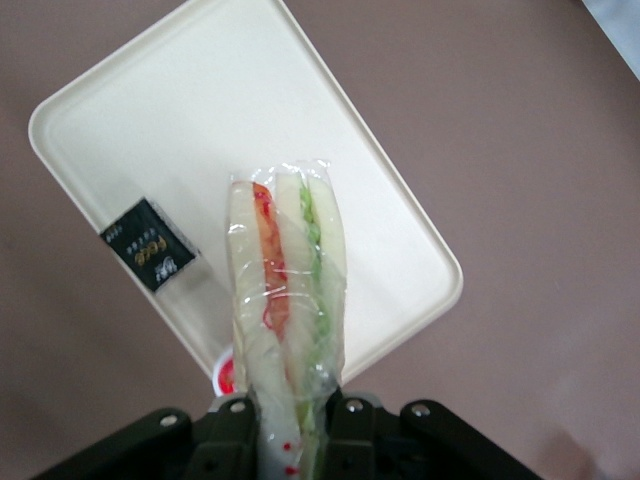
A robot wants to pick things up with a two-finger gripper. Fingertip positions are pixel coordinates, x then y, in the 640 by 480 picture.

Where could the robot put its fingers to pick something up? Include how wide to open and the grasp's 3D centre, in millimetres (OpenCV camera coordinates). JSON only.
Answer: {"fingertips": [[125, 269], [185, 217]], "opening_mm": 75, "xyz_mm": [-160, 3, 364]}

